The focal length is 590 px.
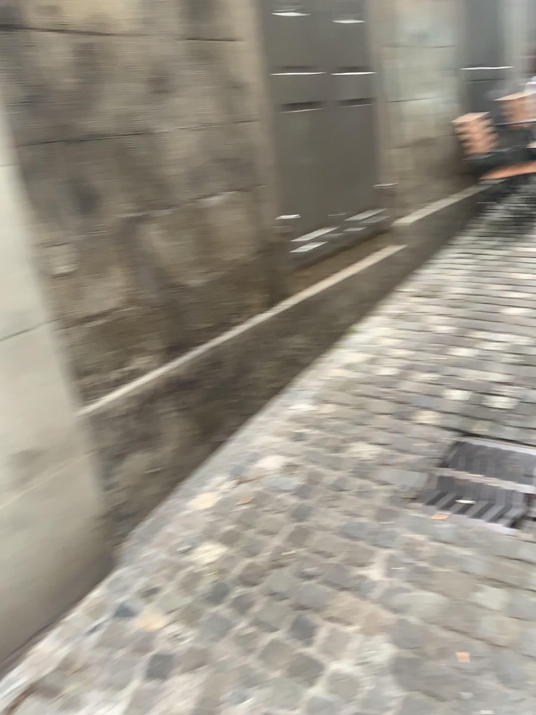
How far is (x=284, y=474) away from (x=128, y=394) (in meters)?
0.71

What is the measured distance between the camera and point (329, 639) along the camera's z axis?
5.54 ft

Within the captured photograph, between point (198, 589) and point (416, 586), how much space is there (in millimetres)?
701

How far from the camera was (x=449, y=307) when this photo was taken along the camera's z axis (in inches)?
143

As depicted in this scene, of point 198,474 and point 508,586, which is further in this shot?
point 198,474

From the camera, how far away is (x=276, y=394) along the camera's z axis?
9.75ft

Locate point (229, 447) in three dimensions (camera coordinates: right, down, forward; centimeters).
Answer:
(-17, 44, 267)

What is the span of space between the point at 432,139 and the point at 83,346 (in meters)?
3.49

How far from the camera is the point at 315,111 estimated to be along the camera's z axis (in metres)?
3.14

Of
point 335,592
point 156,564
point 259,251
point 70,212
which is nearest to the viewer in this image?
point 335,592

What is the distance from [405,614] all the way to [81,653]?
0.97 metres

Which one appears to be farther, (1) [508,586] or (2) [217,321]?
(2) [217,321]

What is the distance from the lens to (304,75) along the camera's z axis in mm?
3023

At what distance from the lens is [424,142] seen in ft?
14.4

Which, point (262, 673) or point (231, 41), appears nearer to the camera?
point (262, 673)

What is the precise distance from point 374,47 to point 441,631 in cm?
327

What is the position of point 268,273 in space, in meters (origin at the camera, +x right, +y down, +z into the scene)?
(0.01, -0.37, 2.92)

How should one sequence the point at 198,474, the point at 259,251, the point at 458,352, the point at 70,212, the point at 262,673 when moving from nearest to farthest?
the point at 262,673, the point at 70,212, the point at 198,474, the point at 259,251, the point at 458,352

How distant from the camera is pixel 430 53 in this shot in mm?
4371

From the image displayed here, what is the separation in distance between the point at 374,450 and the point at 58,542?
1271 mm

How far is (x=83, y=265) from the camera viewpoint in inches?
79.6

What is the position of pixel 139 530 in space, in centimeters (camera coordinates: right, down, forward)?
(-48, 69, 226)

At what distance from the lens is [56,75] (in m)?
1.89
